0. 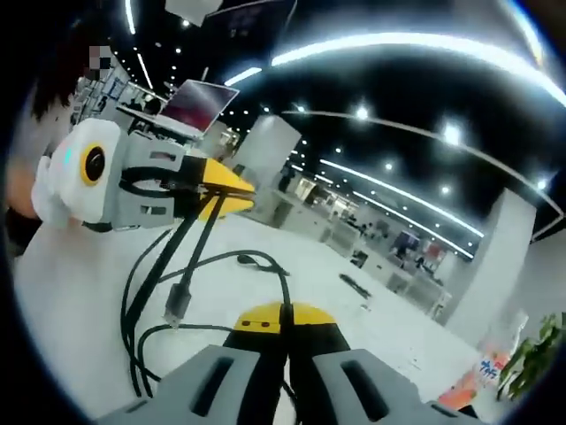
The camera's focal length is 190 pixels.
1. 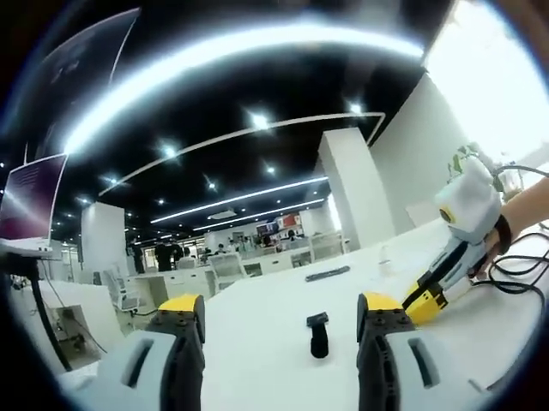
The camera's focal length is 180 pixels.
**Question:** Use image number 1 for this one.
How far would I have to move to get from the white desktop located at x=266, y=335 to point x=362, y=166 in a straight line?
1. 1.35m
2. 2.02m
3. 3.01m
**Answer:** 3. 3.01m

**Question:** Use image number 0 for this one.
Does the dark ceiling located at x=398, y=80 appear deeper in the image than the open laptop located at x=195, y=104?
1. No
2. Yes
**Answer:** 2. Yes

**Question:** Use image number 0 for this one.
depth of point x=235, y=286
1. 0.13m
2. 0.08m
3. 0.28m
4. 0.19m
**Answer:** 3. 0.28m

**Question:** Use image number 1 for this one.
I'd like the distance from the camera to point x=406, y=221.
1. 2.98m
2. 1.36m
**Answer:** 1. 2.98m

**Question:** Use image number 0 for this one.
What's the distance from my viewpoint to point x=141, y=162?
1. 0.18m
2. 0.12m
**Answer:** 2. 0.12m

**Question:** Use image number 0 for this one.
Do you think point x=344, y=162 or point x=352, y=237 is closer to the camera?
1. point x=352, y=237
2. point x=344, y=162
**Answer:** 1. point x=352, y=237

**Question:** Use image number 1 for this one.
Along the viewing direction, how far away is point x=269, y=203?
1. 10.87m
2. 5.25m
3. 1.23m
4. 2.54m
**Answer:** 2. 5.25m

